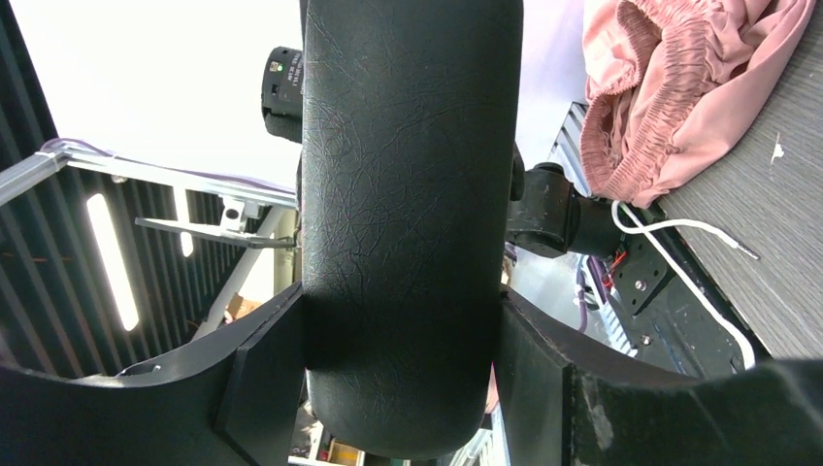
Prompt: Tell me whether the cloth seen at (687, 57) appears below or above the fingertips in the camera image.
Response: above

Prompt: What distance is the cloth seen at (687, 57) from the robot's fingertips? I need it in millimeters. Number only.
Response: 332

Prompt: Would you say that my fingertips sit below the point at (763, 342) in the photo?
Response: no

